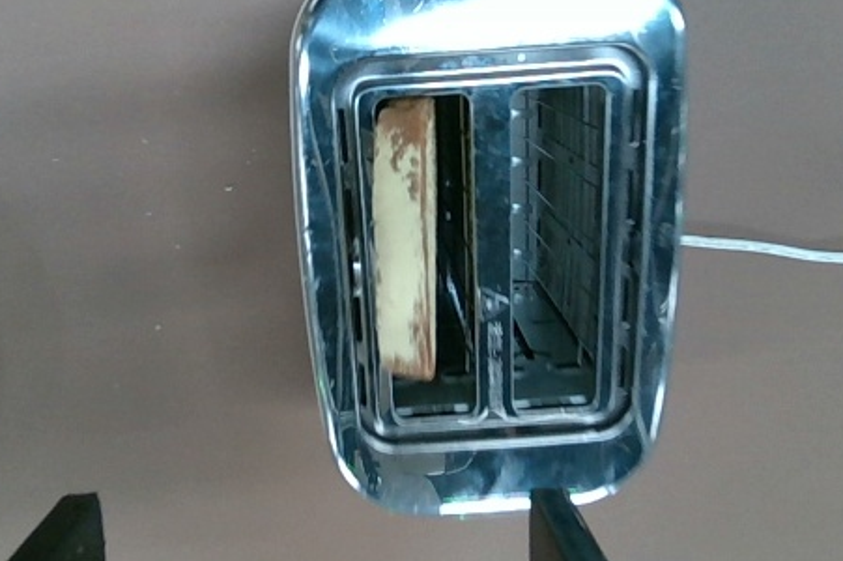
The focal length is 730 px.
Q1. Measured directly from the gripper's fingertips, is the toaster at pixel column 492, row 14 at most 13 cm away?
A1. no

Q2. Say the robot moves its gripper 20 cm forward in the direction it's pointing. Would the fingertips end up short of where they'd be level with the toast at pixel column 408, row 240?
A2. no

Q3. Judging by the image, which way, down or up, should the toaster at pixel column 492, row 14 go to reach the toast at pixel column 408, row 240?
A3. down

Q4. Toward which side of the photo does the toast at pixel column 408, row 240 have to be moved to sit in line with the gripper?
A4. left

